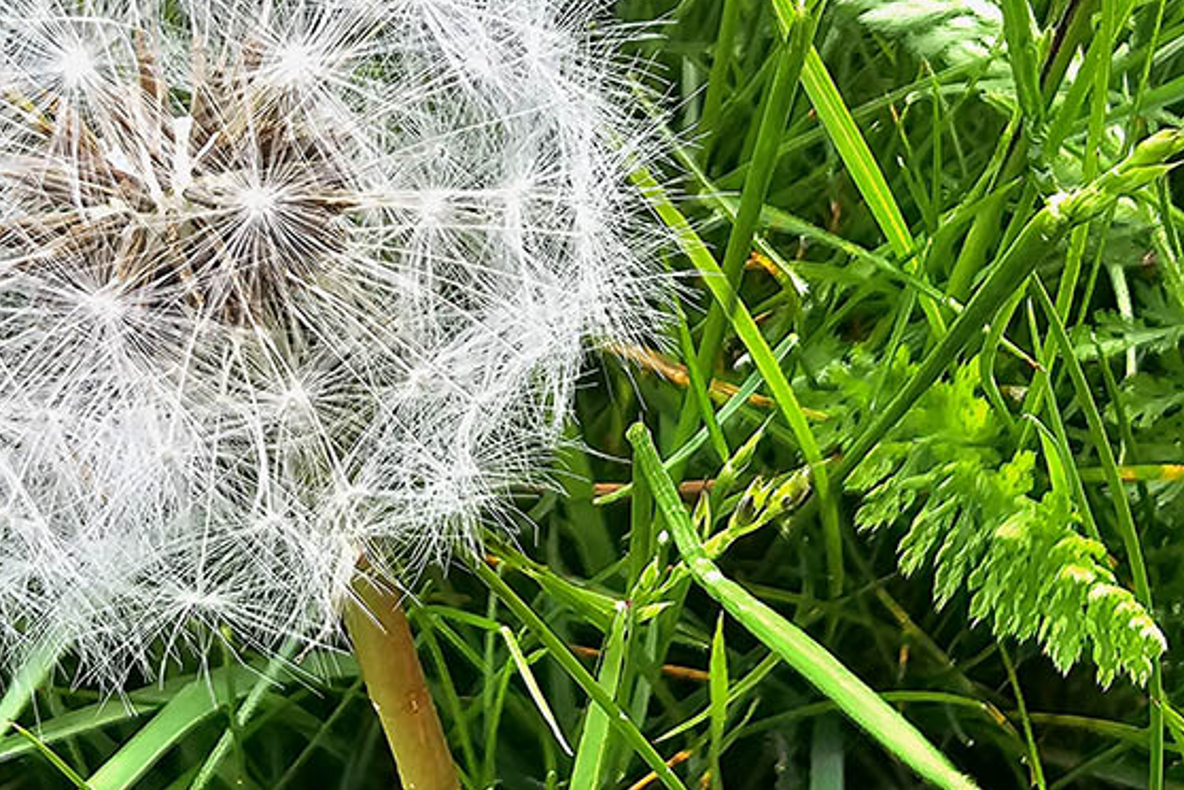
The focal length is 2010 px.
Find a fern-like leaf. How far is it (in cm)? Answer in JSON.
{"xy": [1000, 538], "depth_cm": 9.3}
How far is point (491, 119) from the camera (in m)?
0.101
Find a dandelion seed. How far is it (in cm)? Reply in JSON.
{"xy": [147, 202], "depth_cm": 9.3}
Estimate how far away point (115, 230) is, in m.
0.094
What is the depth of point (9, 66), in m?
0.098
